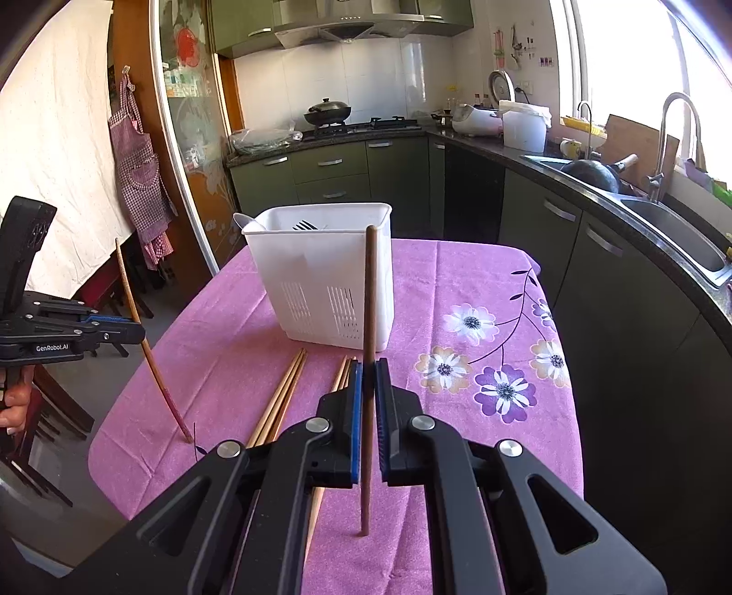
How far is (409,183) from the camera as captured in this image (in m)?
1.741

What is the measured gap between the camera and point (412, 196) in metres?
1.806

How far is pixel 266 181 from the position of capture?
5.313 ft

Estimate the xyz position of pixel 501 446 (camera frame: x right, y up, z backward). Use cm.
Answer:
(4.0, -4.2, -6.7)

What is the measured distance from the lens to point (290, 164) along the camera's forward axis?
1.576 m

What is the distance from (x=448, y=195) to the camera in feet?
4.893

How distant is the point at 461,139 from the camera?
45.54 inches

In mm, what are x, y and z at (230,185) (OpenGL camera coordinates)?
(-882, 772, -1611)

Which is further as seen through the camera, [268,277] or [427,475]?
[268,277]

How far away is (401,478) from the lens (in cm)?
6.7

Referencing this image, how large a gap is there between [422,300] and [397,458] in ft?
1.098

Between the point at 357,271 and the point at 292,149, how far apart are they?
1.616m

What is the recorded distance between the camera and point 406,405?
0.301 feet

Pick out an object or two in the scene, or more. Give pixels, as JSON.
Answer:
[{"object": "sink", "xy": [677, 229]}]

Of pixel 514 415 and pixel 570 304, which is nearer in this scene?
pixel 514 415

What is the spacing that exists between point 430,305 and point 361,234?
19.4 centimetres

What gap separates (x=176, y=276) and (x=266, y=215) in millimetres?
1460
